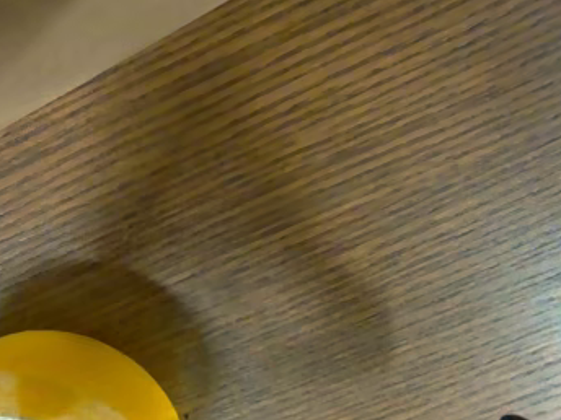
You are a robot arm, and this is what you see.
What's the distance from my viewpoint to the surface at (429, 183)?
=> Approximately 0.107 metres.
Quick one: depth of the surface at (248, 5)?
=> Close to 0.098 metres.
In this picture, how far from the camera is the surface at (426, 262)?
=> Depth: 0.111 metres.
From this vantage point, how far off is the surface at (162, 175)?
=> 0.106 metres, roughly.
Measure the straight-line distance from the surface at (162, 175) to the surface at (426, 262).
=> approx 0.057 metres
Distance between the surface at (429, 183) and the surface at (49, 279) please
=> Close to 0.082 metres.
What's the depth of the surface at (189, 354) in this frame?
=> Looks like 0.116 metres.
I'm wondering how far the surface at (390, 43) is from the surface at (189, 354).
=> I'd say 0.076 metres.
